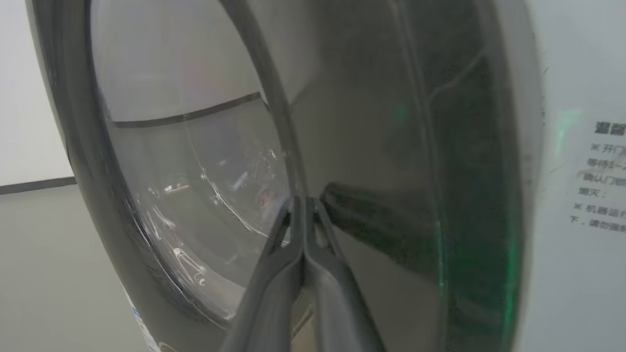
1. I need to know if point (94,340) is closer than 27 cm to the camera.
no
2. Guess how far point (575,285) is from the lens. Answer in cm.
approximately 13.7 cm
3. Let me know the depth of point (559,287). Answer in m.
approximately 0.141 m
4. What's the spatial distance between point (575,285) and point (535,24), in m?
approximately 0.106 m
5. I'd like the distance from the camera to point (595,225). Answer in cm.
approximately 12.5 cm
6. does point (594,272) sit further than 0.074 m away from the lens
yes
